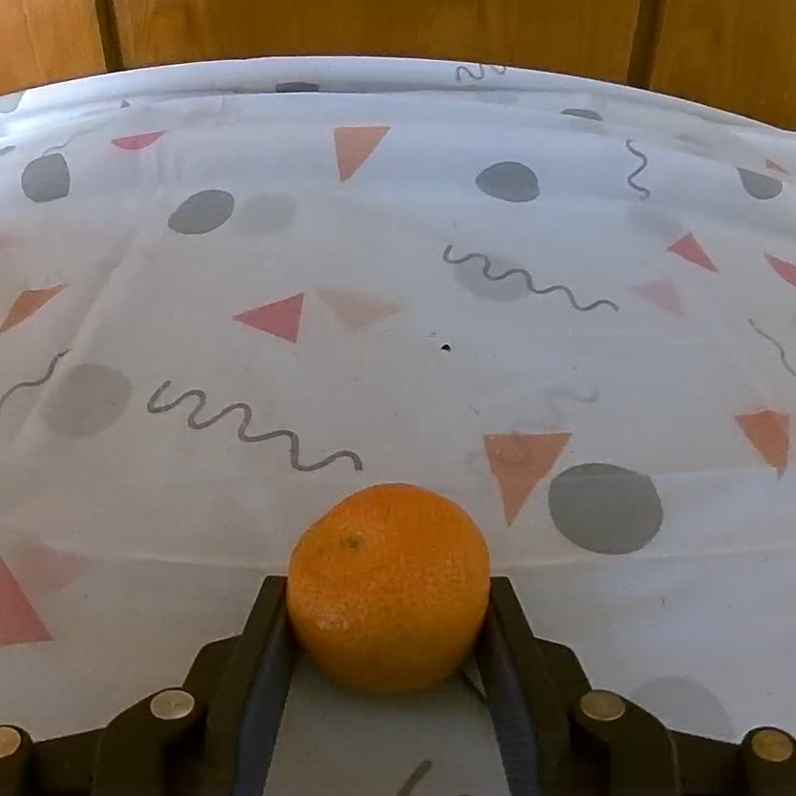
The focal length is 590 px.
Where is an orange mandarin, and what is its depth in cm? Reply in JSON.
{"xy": [388, 597], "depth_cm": 9.6}
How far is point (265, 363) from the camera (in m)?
0.175
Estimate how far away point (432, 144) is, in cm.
24.1
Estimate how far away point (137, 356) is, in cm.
17.6
